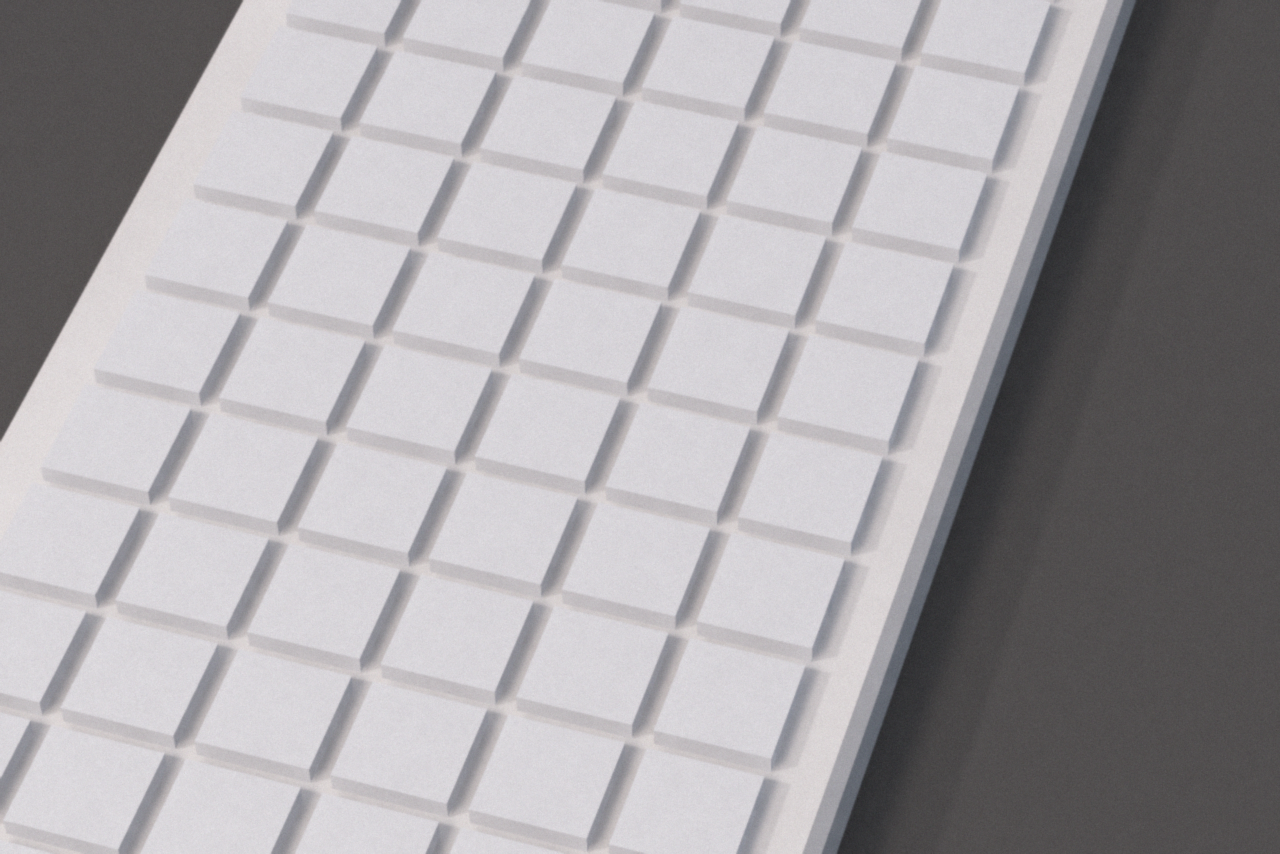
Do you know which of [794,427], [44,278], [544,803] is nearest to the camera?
[544,803]

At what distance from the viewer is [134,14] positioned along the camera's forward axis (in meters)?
0.669

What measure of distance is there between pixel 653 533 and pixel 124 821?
0.083 meters

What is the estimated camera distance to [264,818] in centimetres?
54.4

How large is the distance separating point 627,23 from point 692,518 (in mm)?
96

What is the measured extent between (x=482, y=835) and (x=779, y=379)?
0.294 feet

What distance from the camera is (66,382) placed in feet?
1.964

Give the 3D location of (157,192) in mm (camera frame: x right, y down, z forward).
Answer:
(-71, -35, 623)

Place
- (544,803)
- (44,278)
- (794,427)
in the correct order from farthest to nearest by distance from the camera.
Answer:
1. (44,278)
2. (794,427)
3. (544,803)

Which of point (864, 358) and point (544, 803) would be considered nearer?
point (544, 803)

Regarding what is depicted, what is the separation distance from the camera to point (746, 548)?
0.572 meters

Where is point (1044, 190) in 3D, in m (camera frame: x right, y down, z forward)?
(0.059, -0.035, 0.620)

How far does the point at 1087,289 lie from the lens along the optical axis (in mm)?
625

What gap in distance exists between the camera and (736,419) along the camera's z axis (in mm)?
591

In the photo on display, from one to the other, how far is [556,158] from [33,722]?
0.398 ft

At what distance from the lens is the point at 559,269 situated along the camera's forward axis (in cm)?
61.1

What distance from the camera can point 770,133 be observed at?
624 mm

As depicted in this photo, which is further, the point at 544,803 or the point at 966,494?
the point at 966,494

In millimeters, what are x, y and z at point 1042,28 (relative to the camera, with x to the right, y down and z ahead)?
(61, -60, 639)

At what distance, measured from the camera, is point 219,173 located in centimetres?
62.1

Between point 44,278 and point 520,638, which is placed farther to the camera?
point 44,278

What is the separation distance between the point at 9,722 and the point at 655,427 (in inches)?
3.88

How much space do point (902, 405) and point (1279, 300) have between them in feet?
0.225
